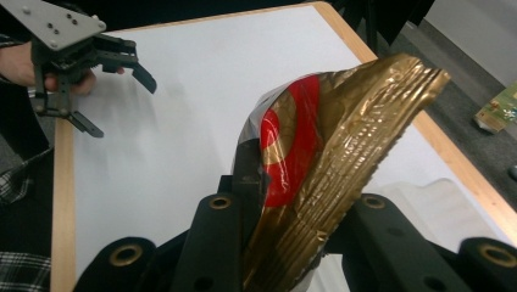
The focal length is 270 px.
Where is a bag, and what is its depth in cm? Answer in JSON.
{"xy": [329, 140], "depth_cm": 7.1}
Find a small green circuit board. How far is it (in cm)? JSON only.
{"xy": [496, 110], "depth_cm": 115.9}
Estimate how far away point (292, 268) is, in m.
0.071
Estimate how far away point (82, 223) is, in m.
0.315
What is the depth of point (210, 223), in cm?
6.7
